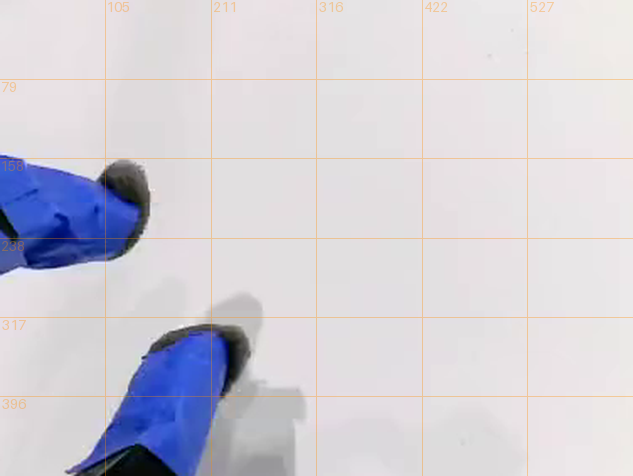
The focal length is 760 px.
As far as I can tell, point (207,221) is 198 millimeters from the camera.
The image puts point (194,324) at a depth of 187 millimeters.
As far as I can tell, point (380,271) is 161 millimeters from the camera.
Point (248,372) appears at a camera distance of 173 millimeters.
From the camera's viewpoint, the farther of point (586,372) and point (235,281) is point (235,281).
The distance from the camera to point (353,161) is 175 millimeters.
